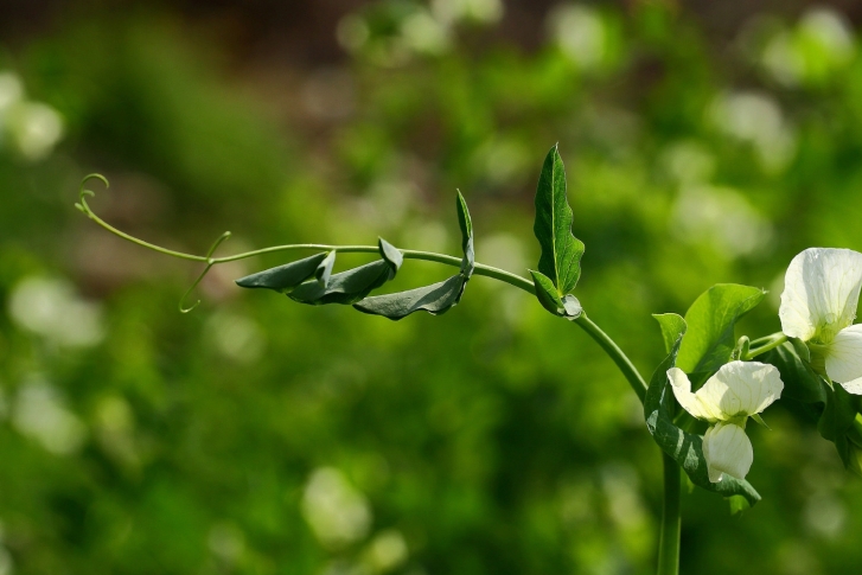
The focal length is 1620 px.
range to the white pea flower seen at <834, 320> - 11.9 in.
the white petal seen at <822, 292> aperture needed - 0.6 in.
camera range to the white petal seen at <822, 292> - 11.8 in.
